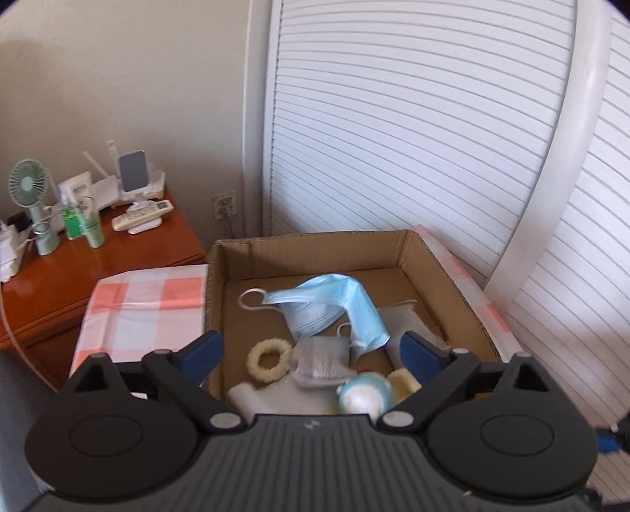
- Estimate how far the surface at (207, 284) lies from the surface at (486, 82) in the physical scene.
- 18.2 inches.
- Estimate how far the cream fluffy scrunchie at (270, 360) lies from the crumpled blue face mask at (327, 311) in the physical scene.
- 3.2 inches.
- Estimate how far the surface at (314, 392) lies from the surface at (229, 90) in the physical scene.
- 32.4 inches.
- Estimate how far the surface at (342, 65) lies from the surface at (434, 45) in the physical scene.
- 9.0 inches.
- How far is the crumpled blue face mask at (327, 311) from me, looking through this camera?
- 12.1 inches.
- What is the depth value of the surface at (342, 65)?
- 20.4 inches.
